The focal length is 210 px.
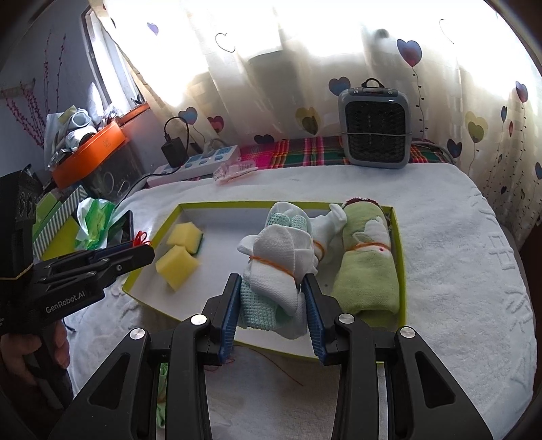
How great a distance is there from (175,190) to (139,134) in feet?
1.020

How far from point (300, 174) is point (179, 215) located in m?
0.201

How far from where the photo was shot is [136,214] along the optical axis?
373 mm

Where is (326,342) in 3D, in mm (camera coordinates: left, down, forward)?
(-21, 43, 68)

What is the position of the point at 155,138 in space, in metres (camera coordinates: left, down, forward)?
(0.338, -0.262, 0.512)

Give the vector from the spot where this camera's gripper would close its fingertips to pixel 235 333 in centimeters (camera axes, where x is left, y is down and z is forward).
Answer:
(3.1, 5.8, 3.8)

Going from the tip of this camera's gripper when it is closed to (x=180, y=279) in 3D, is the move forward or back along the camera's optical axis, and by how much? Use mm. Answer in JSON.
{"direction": "forward", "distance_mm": 88}

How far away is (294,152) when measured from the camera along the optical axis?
0.409 metres

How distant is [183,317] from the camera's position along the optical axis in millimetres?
188

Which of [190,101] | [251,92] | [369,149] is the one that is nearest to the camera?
[369,149]

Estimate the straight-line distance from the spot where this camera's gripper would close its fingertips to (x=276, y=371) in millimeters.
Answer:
81

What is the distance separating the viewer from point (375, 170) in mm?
294

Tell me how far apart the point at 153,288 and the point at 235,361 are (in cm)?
14.0

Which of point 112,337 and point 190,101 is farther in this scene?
point 190,101

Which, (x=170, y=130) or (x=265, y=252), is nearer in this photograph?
(x=265, y=252)

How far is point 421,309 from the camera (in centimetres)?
13.8

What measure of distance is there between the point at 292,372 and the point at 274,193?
9.14 inches

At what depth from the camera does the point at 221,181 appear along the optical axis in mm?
352

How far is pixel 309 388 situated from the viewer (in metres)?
0.123

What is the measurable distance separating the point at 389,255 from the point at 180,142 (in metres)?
0.486

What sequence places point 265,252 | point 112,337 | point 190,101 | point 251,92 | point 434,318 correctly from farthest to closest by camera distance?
point 190,101
point 251,92
point 112,337
point 434,318
point 265,252

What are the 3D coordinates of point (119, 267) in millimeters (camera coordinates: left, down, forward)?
(115, 31, 129)

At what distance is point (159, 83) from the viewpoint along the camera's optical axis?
362 millimetres

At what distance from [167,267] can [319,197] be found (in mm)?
208

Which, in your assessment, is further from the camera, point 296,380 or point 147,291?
point 147,291

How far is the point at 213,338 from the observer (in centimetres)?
7.0

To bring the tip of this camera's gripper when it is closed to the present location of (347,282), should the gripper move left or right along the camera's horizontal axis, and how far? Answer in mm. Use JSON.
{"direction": "right", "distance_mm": 54}
